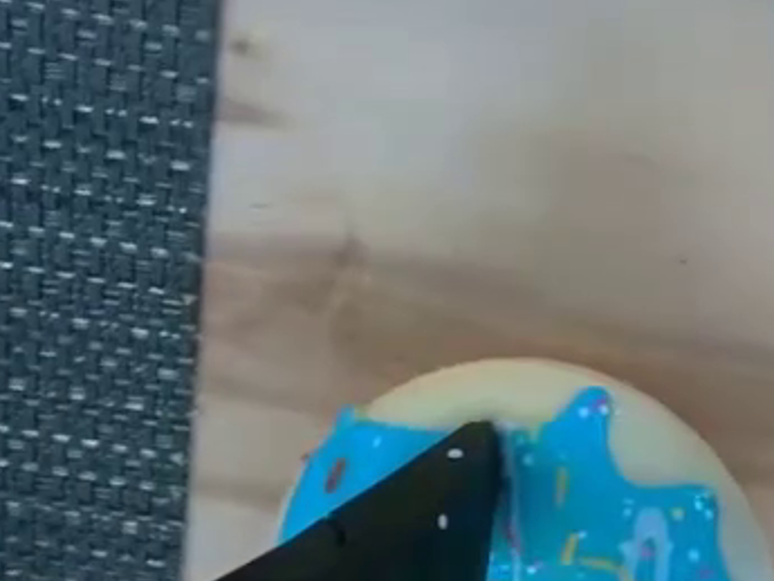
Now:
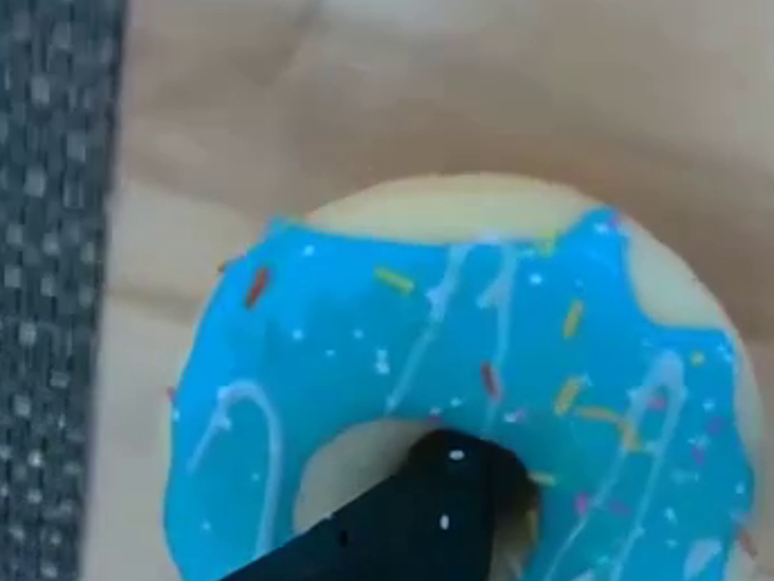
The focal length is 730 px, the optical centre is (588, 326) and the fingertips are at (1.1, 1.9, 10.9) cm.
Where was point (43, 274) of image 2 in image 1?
[142, 475]
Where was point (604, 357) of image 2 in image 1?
[596, 515]
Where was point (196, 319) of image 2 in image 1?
[284, 503]
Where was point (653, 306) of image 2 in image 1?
[630, 469]
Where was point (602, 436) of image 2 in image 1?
out of view
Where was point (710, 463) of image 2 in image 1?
out of view
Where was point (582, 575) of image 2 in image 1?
out of view
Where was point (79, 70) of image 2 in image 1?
[168, 311]
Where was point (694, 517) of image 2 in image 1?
out of view
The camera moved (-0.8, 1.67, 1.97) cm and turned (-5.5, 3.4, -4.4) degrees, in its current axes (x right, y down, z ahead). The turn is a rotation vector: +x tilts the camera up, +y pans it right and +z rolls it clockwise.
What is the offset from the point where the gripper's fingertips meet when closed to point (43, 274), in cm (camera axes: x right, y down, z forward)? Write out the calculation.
Match in image 1: (142, 475)
Lens distortion: small
Without the rotation = (142, 475) rotated by (5.5, -3.4, 4.4) degrees = (79, 371)
Shift in y = 371 - 274 = 97 px
Pixels from centre = 371 - 326 = 45 px
Depth = (focal length * move down - pixels from centre * move ahead) / shift = (730 * 1.67 - 45 * 1.97) / 97 = (1219.1 - 88.65) / 97 = 1130.45 / 97 = 11.7 cm
Right of the camera = (x - centre x) * depth / focal length = (43 - 588) * 11.7 / 730 = -8.7 cm
Down from the camera = (y - centre y) * depth / focal length = (274 - 326) * 11.7 / 730 = -0.8 cm
Offset = (right, down, depth) - fingertips = (-8.7, -0.8, 11.7) - (1.1, 1.9, 10.9) = (-9.8, -2.7, 0.8) cm
If I closed now, would that point be between the fingertips? no
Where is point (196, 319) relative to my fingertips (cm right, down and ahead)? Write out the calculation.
Match in image 1: (284, 503)
Lens distortion: small
Without the rotation = (284, 503) rotated by (5.5, -3.4, 4.4) degrees = (227, 409)
Shift in y = 409 - 319 = 90 px
Pixels from centre = 409 - 326 = 83 px
Depth = (focal length * move down - pixels from centre * move ahead) / shift = (730 * 1.67 - 83 * 1.97) / 90 = (1219.1 - 163.51) / 90 = 1055.59 / 90 = 11.7 cm
Right of the camera = (x - centre x) * depth / focal length = (196 - 588) * 11.7 / 730 = -6.3 cm
Down from the camera = (y - centre y) * depth / focal length = (319 - 326) * 11.7 / 730 = -0.1 cm
Offset = (right, down, depth) - fingertips = (-6.3, -0.1, 11.7) - (1.1, 1.9, 10.9) = (-7.4, -2.0, 0.8) cm
If I closed now, would that point be between the fingertips? no
